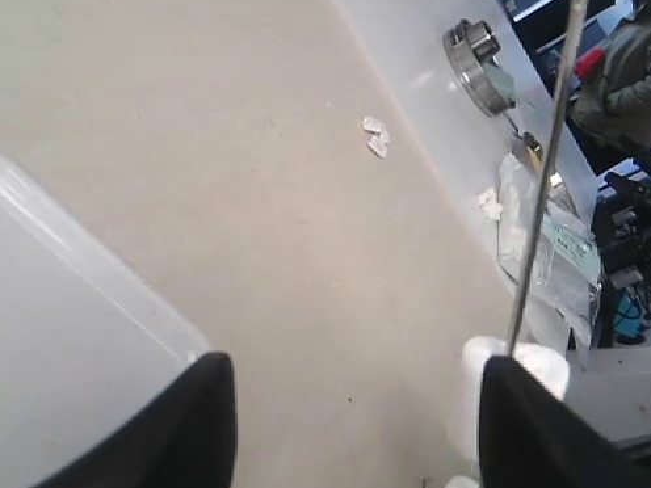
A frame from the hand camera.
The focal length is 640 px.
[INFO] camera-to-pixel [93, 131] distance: 42 centimetres
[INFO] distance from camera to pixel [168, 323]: 38 centimetres
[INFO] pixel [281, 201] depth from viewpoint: 56 centimetres
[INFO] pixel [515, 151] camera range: 133 centimetres
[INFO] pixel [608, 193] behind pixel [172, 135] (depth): 144 centimetres
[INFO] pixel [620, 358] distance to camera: 162 centimetres
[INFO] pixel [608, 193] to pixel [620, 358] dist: 55 centimetres
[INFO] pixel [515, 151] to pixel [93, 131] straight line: 107 centimetres
